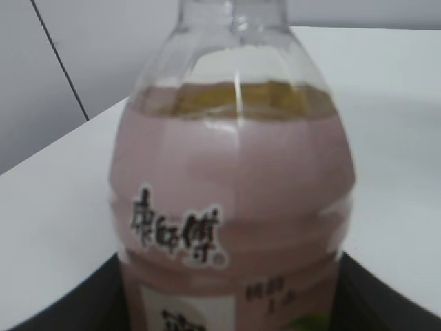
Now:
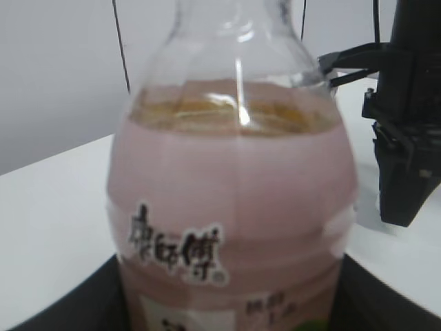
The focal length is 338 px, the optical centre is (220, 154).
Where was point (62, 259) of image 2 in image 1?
[39, 264]
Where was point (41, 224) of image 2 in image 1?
[12, 236]
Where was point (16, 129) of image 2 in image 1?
out of view
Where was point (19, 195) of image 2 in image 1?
out of view
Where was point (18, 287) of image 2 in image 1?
[2, 299]
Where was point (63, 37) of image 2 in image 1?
out of view
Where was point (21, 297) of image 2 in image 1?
[7, 308]
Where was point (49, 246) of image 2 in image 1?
[24, 255]
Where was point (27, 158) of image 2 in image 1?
out of view
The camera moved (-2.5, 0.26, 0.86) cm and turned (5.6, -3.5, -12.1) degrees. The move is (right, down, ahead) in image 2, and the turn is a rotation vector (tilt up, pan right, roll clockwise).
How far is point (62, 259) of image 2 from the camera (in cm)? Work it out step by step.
Match in image 1: (39, 264)
Lens distortion: small
With the camera's turn undone = (39, 264) rotated by (-5.6, 3.5, 12.1) degrees = (37, 258)
Disparity in x = 37 - 62 = -25 px
Pixels from centre = 37 - 220 = -183 px
Depth = (focal length * move right - pixels from centre * move ahead) / disparity = (338 * (-2.5) - (-183) * 0.86) / (-25) = (-845 - (-157.38)) / (-25) = -687.62 / (-25) = 27.5 cm
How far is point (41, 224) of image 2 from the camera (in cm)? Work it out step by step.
Match in image 1: (12, 236)
Lens distortion: small
With the camera's turn undone = (12, 236) rotated by (-5.6, 3.5, 12.1) degrees = (20, 225)
Disparity in x = 20 - 41 = -21 px
Pixels from centre = 20 - 220 = -200 px
Depth = (focal length * move right - pixels from centre * move ahead) / disparity = (338 * (-2.5) - (-200) * 0.86) / (-21) = (-845 - (-172)) / (-21) = -673 / (-21) = 32.0 cm
